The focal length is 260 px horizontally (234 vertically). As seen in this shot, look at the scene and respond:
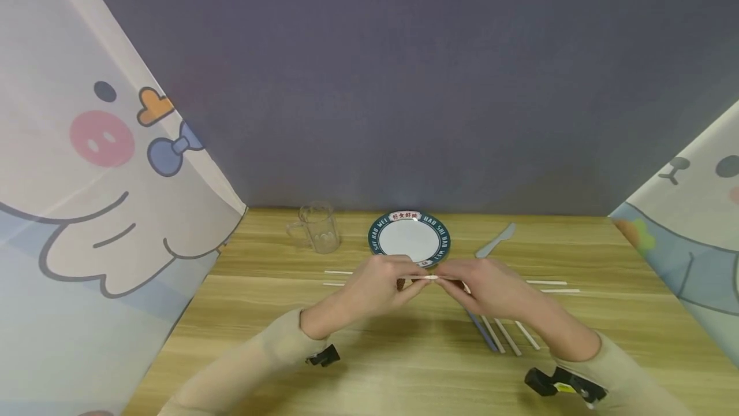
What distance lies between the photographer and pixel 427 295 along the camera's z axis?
1.898ft

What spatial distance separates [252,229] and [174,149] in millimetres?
280

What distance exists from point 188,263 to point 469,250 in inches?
24.73

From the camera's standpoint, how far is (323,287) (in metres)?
0.566

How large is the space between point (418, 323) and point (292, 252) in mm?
340

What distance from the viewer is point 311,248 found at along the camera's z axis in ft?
2.094

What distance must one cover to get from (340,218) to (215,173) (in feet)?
1.067

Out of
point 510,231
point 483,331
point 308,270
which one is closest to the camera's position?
point 483,331

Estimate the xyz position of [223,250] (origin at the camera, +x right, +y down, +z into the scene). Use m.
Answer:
(-0.370, 0.118, 0.651)

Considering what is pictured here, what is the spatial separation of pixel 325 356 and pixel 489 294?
0.245 meters

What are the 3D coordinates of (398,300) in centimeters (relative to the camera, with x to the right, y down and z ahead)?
(3.7, 14.3, 36.0)

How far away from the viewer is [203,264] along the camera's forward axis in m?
0.597

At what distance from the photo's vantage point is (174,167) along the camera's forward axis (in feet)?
1.649

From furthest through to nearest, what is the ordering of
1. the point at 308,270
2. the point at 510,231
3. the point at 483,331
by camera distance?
the point at 510,231 → the point at 308,270 → the point at 483,331

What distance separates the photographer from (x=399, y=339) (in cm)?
48.5

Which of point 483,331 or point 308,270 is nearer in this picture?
point 483,331

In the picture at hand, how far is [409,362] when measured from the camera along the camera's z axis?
1.496 ft

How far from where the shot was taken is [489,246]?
634mm

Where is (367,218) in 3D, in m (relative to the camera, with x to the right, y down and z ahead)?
(-0.013, 0.034, 0.736)

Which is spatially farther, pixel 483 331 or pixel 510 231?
pixel 510 231

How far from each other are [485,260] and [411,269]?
0.100 m

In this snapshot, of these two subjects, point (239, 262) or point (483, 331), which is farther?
point (239, 262)

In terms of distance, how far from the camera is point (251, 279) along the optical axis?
58.8 cm
